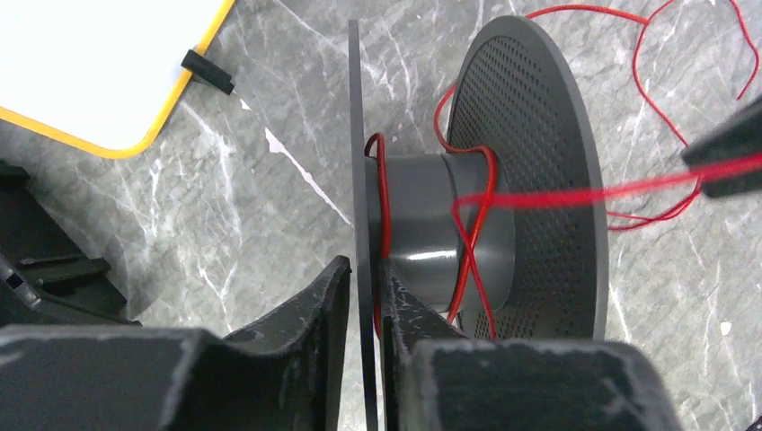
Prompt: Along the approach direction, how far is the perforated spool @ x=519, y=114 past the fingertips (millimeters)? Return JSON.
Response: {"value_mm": 44}

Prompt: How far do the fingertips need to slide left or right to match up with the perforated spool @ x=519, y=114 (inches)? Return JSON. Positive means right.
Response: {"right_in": 2.3}

